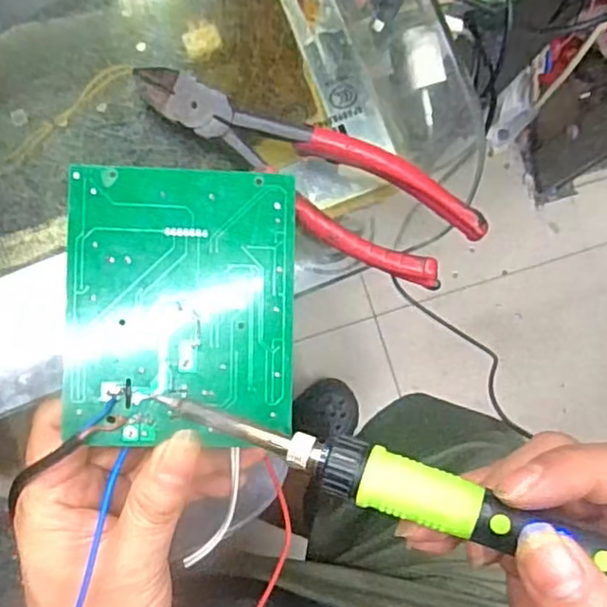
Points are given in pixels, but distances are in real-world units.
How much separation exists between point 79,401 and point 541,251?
111.1 centimetres

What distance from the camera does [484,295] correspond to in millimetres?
1198

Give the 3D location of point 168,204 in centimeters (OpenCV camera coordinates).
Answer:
(-5.6, -3.9, 26.9)

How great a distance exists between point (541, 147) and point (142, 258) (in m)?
1.112

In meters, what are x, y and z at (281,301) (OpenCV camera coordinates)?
(-0.010, 0.001, 0.269)

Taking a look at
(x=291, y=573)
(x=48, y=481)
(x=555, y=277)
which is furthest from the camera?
(x=555, y=277)

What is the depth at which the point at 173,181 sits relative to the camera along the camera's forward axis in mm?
270

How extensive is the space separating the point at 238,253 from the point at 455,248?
0.982 meters

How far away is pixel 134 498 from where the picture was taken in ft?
0.822

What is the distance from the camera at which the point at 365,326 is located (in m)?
1.123

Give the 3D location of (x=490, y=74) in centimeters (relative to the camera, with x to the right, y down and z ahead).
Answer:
(14.2, -17.3, 53.5)

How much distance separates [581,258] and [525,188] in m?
0.167

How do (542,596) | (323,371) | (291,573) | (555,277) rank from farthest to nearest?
(555,277) → (323,371) → (291,573) → (542,596)

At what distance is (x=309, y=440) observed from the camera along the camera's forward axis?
0.758 feet

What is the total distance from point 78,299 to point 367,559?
1.345ft

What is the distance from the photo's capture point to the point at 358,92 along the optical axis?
1.022ft

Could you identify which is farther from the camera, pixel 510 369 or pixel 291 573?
pixel 510 369

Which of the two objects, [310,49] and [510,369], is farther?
[510,369]

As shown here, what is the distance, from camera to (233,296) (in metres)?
0.266

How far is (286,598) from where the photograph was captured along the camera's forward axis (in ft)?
1.511

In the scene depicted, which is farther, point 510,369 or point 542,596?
point 510,369

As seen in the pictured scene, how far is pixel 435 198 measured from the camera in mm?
283

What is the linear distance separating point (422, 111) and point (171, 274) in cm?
31.4
